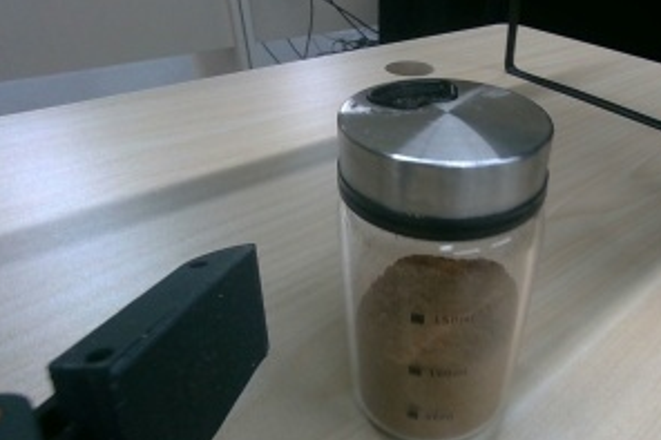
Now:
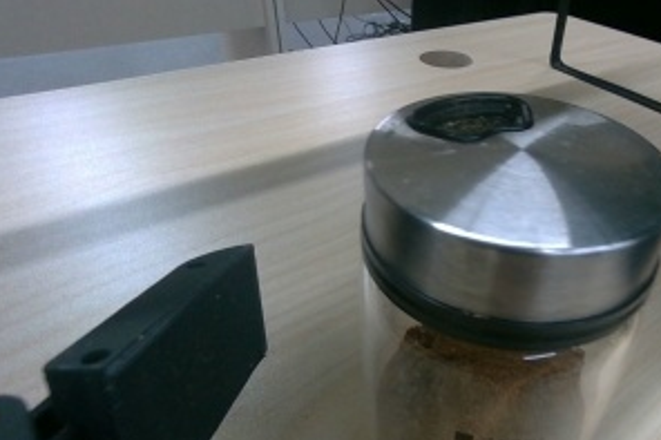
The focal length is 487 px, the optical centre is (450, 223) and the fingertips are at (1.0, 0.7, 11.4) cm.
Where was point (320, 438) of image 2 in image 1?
[312, 371]
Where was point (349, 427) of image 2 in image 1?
[337, 362]
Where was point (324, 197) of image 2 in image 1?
[305, 189]
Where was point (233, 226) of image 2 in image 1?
[222, 217]
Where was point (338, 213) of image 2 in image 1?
[317, 201]
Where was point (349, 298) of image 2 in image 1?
[331, 267]
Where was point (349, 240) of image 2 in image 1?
[329, 222]
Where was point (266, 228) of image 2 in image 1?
[253, 217]
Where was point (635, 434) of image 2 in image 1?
[569, 355]
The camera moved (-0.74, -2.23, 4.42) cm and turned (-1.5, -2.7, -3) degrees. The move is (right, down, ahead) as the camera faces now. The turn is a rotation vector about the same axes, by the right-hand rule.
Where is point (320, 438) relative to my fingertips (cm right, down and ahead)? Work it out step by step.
In image 1: (312, 371)
Lens distortion: small
Without the rotation = (312, 371) rotated by (1.5, 2.7, 3) degrees = (330, 349)
Disparity in y = 349 - 438 = -89 px
Pixels from centre = 349 - 223 = 126 px
Depth = (focal length * move down - pixels from centre * move ahead) / disparity = (487 * (-2.23) - 126 * 4.42) / (-89) = (-1086.01 - 556.92) / (-89) = -1642.93 / (-89) = 18.5 cm
Right of the camera = (x - centre x) * depth / focal length = (320 - 450) * 18.5 / 487 = -4.9 cm
Down from the camera = (y - centre y) * depth / focal length = (438 - 223) * 18.5 / 487 = 8.2 cm
Offset = (right, down, depth) - fingertips = (-4.9, 8.2, 18.5) - (1.0, 0.7, 11.4) = (-5.9, 7.5, 7.1) cm
Is that point where the fingertips would close? no
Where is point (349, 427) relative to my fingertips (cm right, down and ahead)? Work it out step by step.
In image 1: (337, 362)
Lens distortion: small
Without the rotation = (337, 362) rotated by (1.5, 2.7, 3) degrees = (355, 342)
Disparity in y = 342 - 427 = -85 px
Pixels from centre = 342 - 223 = 119 px
Depth = (focal length * move down - pixels from centre * move ahead) / disparity = (487 * (-2.23) - 119 * 4.42) / (-85) = (-1086.01 - 525.98) / (-85) = -1611.99 / (-85) = 19.0 cm
Right of the camera = (x - centre x) * depth / focal length = (349 - 450) * 19.0 / 487 = -3.9 cm
Down from the camera = (y - centre y) * depth / focal length = (427 - 223) * 19.0 / 487 = 8.0 cm
Offset = (right, down, depth) - fingertips = (-3.9, 8.0, 19.0) - (1.0, 0.7, 11.4) = (-4.9, 7.3, 7.6) cm
Is that point where the fingertips would close? no
